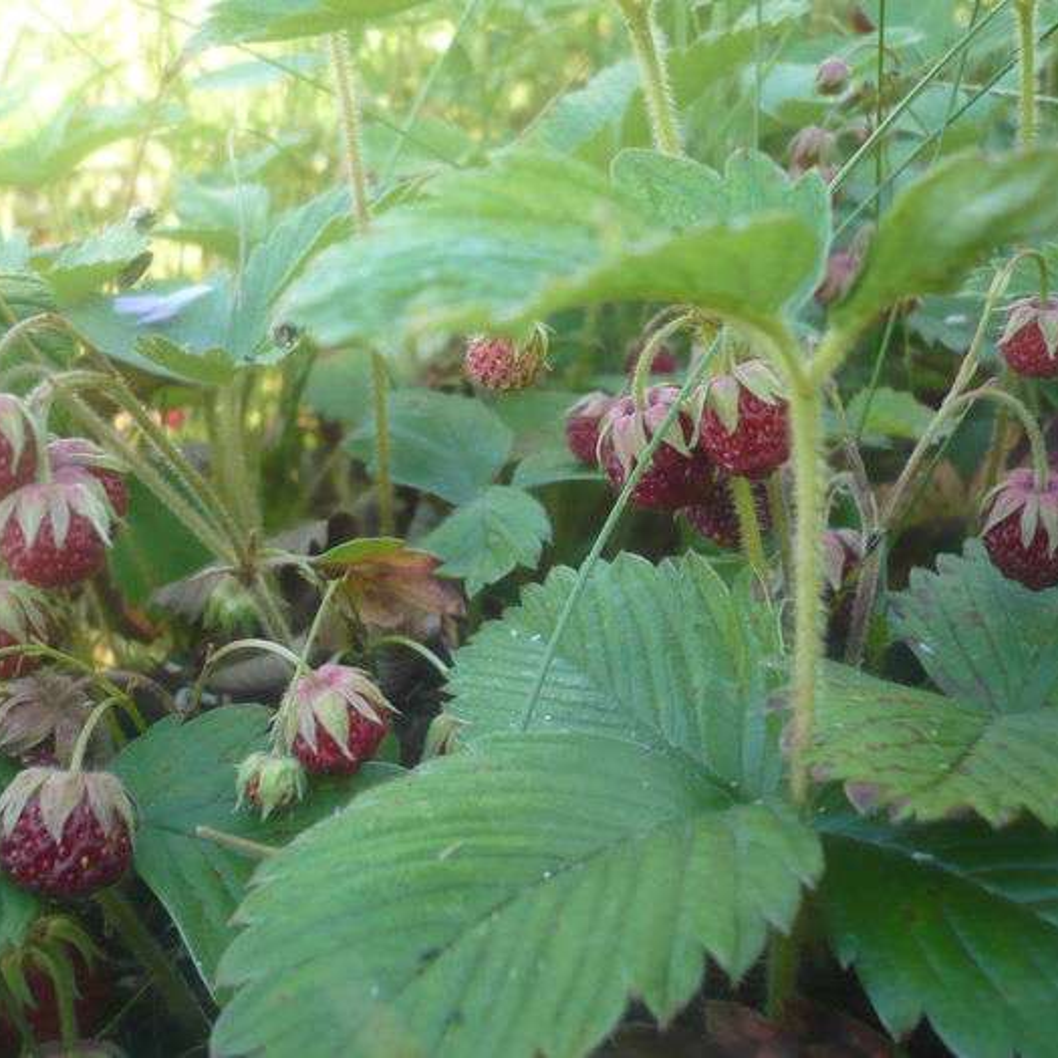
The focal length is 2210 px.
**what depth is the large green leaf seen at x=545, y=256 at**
The range from the camera to the large green leaf seen at x=545, y=256 is 18.0 cm.

